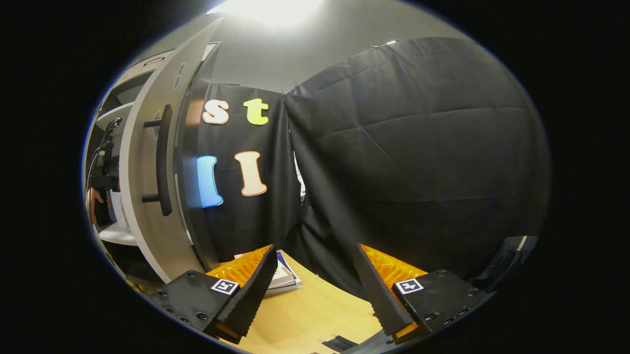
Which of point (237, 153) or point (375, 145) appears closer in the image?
point (375, 145)

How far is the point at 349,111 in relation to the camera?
2.268 feet

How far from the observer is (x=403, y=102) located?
1.606 feet

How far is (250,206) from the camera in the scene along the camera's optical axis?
0.864 meters

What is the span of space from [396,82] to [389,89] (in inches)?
2.21

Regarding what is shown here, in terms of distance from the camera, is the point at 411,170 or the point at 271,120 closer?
the point at 411,170

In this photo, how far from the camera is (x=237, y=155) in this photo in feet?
2.828

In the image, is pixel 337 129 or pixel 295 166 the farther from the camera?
pixel 295 166

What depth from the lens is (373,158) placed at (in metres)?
0.623

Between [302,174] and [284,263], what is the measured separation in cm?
63.8

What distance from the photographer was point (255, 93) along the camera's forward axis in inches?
39.69

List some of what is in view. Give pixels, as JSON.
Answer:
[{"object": "table", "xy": [315, 319]}]

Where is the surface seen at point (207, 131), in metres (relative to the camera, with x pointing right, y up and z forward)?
(-0.658, 0.337, 0.732)

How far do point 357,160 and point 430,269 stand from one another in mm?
673

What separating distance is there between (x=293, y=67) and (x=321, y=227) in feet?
4.866

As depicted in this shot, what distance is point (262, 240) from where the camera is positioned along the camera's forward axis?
87.3 cm

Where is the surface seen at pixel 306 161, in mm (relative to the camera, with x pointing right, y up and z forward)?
(-66, 142, 979)

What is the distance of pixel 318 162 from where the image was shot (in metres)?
0.913
